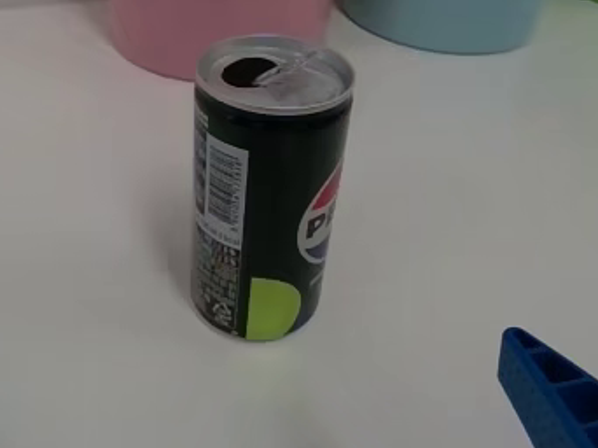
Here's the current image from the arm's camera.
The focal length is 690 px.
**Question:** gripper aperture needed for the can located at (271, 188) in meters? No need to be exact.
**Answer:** 0.05 meters

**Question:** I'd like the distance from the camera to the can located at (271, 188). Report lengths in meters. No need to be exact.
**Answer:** 0.22 meters

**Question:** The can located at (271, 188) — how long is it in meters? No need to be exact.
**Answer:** 0.11 meters

